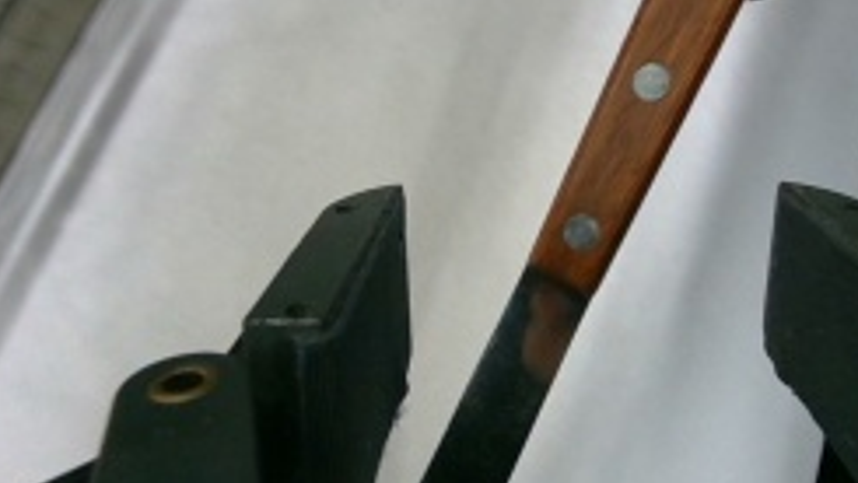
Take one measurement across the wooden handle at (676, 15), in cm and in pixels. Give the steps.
Real size ≈ 1.1 cm
Edges: (642, 0), (721, 36)
Size in pixels = sqrt((721 - 642)^2 + (36 - 0)^2) = 87 px
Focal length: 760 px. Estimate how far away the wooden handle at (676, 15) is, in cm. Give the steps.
Distance = focal length * real size / size in pixels = 760 * 1.1 / 87 = 9.6 cm
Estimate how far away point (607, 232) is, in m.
0.11
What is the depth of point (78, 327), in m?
0.21
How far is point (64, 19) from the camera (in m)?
0.23
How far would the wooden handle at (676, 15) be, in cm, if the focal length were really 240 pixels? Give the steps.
Distance = focal length * real size / size in pixels = 240 * 1.1 / 87 = 3.0 cm
